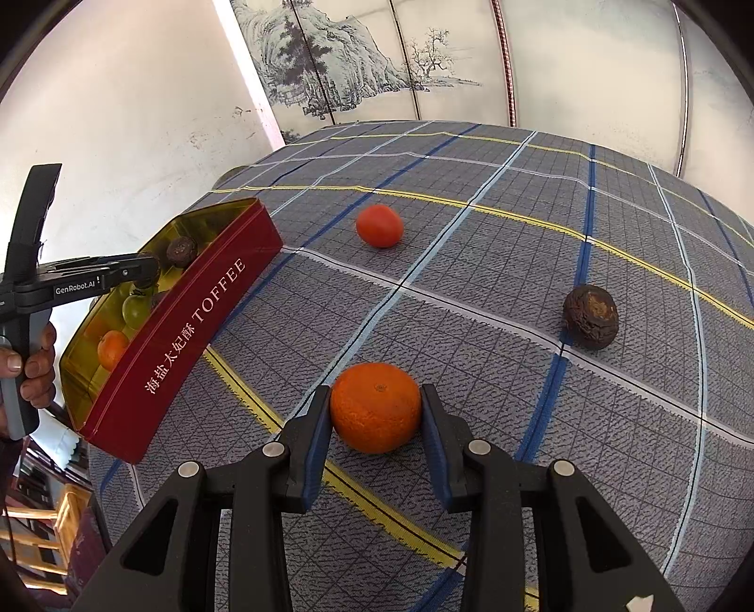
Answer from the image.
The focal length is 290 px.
> If the dark brown fruit at (x=590, y=313) were nudged toward the picture's centre line, which way would it travel, left or right?
Left.
> Which direction would be a mistaken instruction for sliding from the orange at (x=375, y=400) over to the dark brown fruit at (x=590, y=313) in this image, right or left?
Left.
